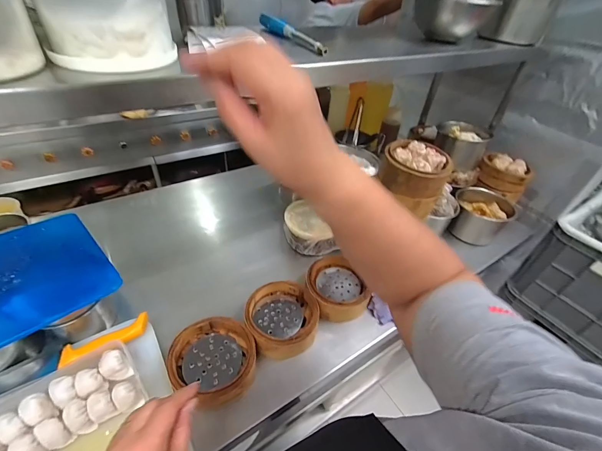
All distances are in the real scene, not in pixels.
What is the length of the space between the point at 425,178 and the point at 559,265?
715 millimetres

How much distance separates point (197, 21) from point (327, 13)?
118.7cm

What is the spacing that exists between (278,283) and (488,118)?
0.777 m

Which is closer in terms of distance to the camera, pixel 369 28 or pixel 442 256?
pixel 442 256

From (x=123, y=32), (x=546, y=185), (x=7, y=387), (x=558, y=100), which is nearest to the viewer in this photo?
(x=123, y=32)

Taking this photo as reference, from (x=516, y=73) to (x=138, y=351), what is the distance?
3.558 ft

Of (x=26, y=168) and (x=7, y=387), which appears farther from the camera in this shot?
(x=26, y=168)

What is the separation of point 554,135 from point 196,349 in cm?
103.0

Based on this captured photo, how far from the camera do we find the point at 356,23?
1.280 metres

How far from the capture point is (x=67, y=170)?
1695mm

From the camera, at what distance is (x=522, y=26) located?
63.9 cm

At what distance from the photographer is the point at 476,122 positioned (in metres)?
0.896

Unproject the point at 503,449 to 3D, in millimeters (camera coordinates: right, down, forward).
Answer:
(119, 131, 169)

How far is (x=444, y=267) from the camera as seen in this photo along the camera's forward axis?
1.055 ft

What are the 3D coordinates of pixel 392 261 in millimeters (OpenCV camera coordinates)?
(92, 36, 293)

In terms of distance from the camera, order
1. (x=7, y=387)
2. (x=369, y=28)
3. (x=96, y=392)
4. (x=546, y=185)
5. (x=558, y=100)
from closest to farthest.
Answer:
(x=96, y=392) → (x=7, y=387) → (x=558, y=100) → (x=546, y=185) → (x=369, y=28)

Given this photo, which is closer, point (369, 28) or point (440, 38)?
point (440, 38)

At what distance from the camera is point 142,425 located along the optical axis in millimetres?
277

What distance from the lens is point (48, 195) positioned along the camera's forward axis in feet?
5.830

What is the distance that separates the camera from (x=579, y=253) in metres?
0.863

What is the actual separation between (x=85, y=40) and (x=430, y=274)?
1.383ft

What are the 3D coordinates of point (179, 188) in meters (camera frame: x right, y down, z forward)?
(-0.397, -0.120, 0.945)

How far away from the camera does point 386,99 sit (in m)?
0.851
